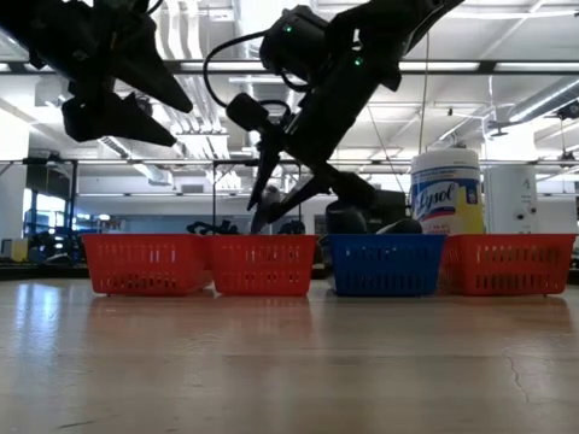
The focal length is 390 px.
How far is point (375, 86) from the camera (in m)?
0.425
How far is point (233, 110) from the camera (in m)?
0.405
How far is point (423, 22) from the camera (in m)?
0.412
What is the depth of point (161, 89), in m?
0.348
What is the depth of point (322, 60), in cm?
43.0
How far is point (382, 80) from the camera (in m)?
0.433
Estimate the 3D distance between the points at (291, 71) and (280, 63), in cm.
1.6
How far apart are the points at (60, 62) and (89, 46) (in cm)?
3.2
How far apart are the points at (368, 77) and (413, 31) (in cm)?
6.6
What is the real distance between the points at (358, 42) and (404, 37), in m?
0.077
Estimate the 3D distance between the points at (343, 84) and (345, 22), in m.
0.064
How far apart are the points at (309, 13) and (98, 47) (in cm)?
23.6
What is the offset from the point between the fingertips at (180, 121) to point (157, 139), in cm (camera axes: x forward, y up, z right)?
1.8, -1.4, -2.7
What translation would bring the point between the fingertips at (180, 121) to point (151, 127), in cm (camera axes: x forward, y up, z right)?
1.8, -0.2, -3.3
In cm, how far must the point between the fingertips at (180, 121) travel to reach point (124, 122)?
5.9
